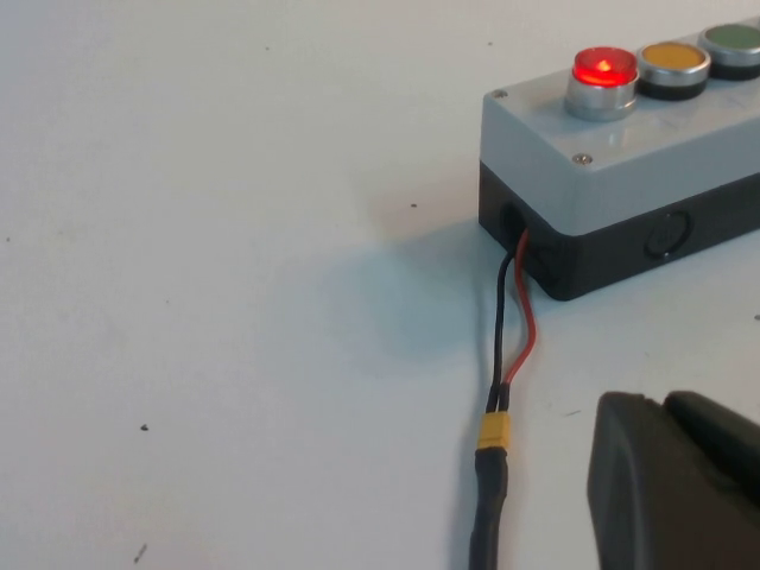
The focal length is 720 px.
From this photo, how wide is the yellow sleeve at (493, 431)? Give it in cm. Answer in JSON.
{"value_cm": 1.0}

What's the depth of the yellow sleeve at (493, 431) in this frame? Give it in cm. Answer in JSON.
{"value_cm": 25.4}

